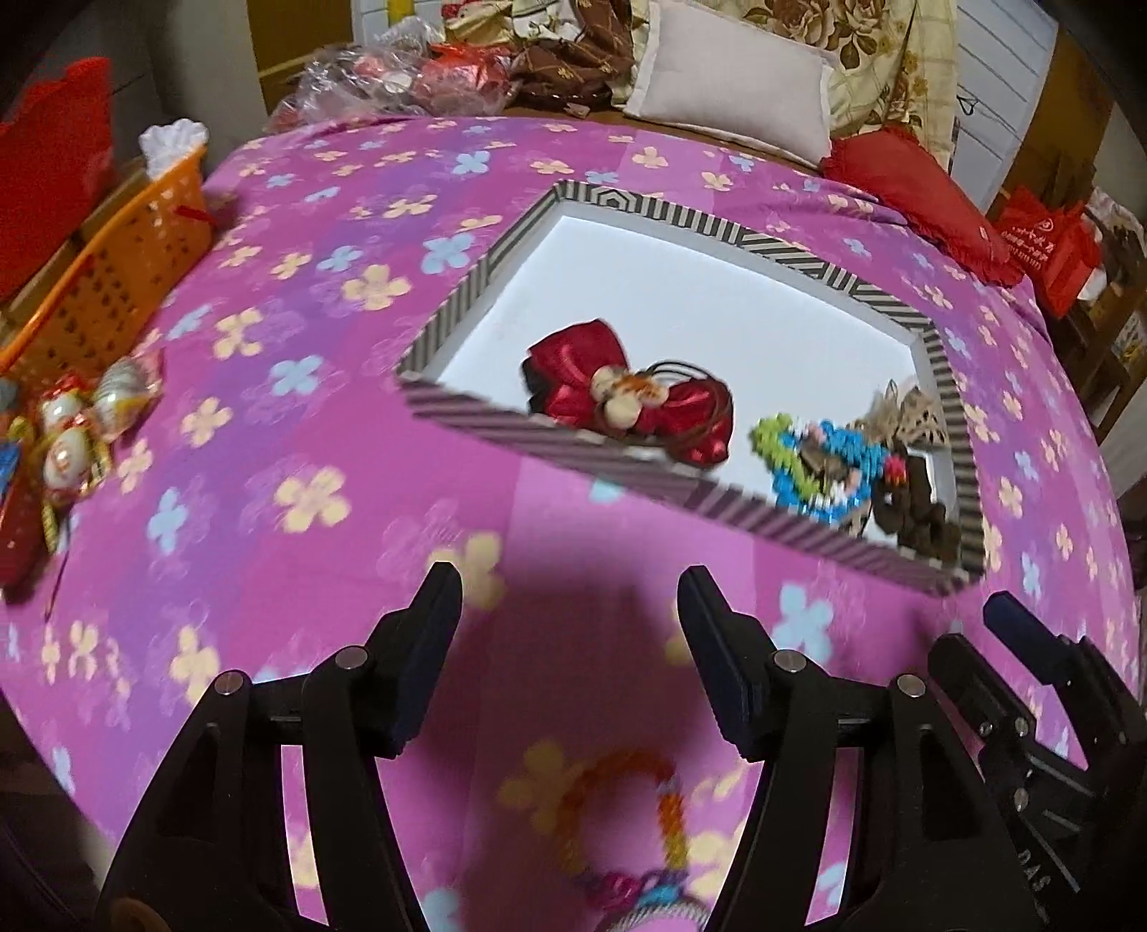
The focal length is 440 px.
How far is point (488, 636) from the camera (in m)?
0.173
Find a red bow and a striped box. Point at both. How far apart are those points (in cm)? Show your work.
Red bow: at (579, 376), depth ≈ 20.2 cm
Striped box: at (583, 451), depth ≈ 19.0 cm
Offset across the image ≈ 3.5 cm
Depth offset = 20.2 - 19.0 = 1.2 cm
Straight-line distance = sqrt(offset across the image^2 + depth offset^2) = sqrt(3.5^2 + 1.2^2) = 3.7 cm
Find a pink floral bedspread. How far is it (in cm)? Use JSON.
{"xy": [280, 502], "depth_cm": 19.5}
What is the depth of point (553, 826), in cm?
13.4
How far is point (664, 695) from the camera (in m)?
0.165
